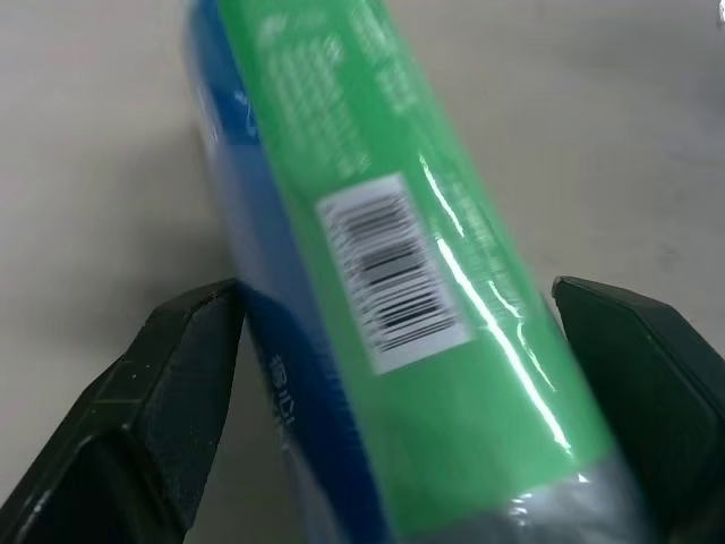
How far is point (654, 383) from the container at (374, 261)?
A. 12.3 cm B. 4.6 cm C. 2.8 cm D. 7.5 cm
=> B.
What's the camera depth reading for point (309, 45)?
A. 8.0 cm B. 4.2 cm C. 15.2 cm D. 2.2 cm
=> A.
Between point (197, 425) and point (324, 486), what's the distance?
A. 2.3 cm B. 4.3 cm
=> A.
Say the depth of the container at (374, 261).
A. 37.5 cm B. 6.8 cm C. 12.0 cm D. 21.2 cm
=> B.
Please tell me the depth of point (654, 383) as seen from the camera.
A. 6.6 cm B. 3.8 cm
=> A.
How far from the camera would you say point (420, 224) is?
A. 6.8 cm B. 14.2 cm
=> A.
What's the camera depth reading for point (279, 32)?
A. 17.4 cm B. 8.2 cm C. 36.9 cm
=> B.
